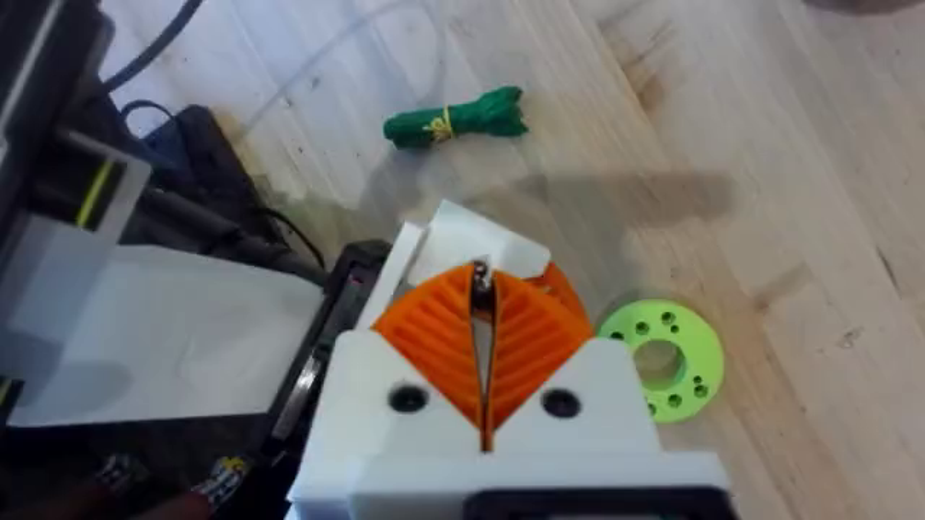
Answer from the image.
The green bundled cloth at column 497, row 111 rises 28 mm from the tabletop.
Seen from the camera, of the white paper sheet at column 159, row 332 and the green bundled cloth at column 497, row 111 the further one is the green bundled cloth.
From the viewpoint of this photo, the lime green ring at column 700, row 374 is 373 mm away.
